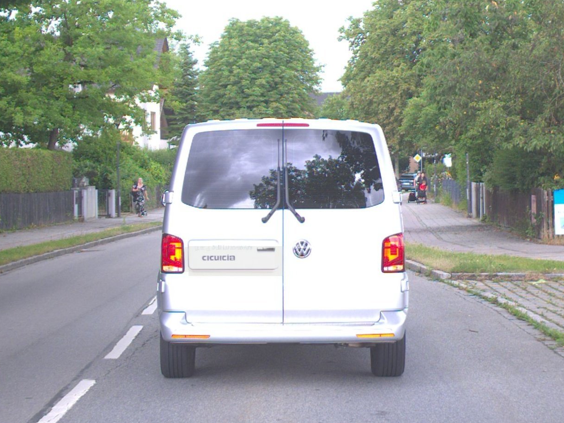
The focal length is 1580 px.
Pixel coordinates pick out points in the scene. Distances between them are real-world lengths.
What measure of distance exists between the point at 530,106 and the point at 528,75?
136cm

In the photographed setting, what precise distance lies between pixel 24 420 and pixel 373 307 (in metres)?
2.50

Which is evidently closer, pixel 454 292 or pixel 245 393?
pixel 245 393

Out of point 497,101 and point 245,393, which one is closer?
point 245,393

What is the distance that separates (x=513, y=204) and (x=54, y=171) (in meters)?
14.6

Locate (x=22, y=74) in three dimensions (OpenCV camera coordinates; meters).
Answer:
(-7.92, -4.15, 48.58)

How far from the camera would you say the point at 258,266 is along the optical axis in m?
11.0

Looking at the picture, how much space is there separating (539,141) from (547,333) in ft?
49.3

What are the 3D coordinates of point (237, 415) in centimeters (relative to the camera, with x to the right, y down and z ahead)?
(-29, 132, 1034)

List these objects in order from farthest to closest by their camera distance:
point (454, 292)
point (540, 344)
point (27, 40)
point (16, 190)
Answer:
point (27, 40) → point (16, 190) → point (454, 292) → point (540, 344)

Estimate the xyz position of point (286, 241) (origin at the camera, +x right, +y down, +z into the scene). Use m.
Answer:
(0.03, 0.21, 10.97)

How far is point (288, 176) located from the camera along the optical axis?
1104 centimetres

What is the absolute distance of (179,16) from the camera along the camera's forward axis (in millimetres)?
53012

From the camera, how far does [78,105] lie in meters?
50.7

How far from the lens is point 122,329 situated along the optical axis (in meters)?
16.4

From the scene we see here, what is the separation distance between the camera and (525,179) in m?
35.6

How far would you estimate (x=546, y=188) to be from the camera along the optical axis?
32399 millimetres

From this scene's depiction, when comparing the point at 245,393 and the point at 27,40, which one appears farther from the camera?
the point at 27,40

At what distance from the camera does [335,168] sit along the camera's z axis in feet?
36.0

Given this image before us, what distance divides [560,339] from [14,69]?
119 ft

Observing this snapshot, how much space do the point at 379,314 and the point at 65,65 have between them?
131ft

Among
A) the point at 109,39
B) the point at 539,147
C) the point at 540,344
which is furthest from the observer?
the point at 109,39

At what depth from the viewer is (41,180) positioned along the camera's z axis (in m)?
46.0
